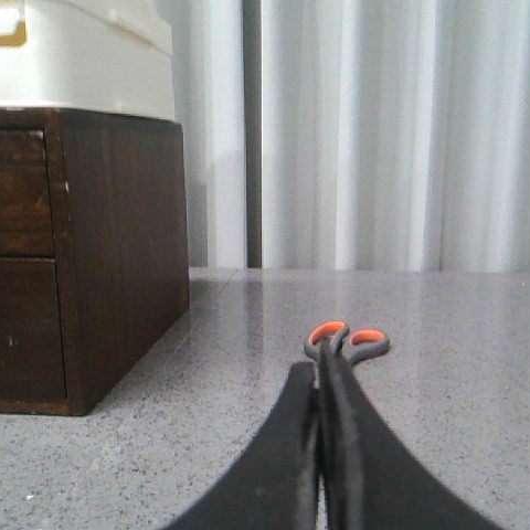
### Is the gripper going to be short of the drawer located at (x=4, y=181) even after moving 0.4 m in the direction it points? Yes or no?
No.

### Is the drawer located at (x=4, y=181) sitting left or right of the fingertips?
Left!

